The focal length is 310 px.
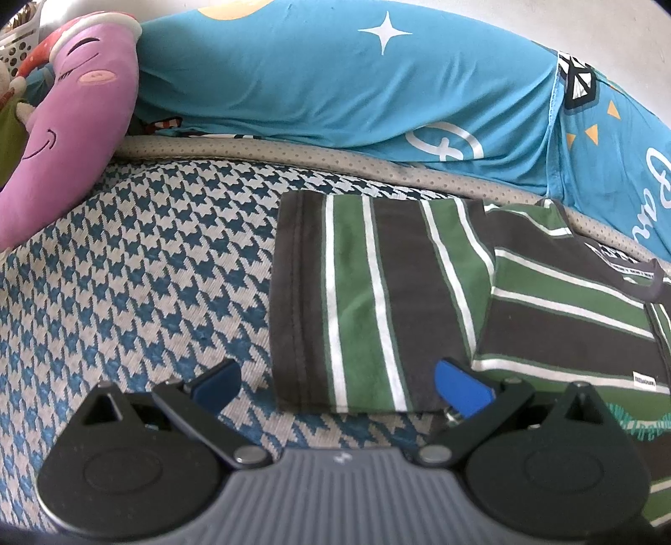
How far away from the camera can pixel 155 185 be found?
0.235 m

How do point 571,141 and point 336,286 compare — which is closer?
point 336,286

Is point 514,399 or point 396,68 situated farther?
point 396,68

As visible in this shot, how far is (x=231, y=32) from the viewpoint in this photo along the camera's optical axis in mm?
236

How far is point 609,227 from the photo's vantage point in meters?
0.250

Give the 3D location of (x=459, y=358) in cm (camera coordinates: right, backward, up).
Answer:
(6.4, -16.0, -3.8)

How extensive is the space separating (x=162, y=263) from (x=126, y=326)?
53 millimetres

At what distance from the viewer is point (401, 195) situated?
257 mm

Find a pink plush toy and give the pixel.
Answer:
(63,138)

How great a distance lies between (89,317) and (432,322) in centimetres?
22.7

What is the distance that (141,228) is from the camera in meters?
0.214

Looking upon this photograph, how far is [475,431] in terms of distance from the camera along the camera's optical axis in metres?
0.067

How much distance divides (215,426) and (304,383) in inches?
3.36

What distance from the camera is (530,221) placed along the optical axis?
22.2 centimetres

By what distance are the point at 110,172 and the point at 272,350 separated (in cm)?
29.6

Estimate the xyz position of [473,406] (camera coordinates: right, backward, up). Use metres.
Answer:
(0.050, -0.106, -0.045)

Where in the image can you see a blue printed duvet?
(336,80)

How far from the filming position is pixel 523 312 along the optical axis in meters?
0.180

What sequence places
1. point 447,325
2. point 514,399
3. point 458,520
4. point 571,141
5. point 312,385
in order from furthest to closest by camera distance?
point 571,141, point 447,325, point 312,385, point 514,399, point 458,520
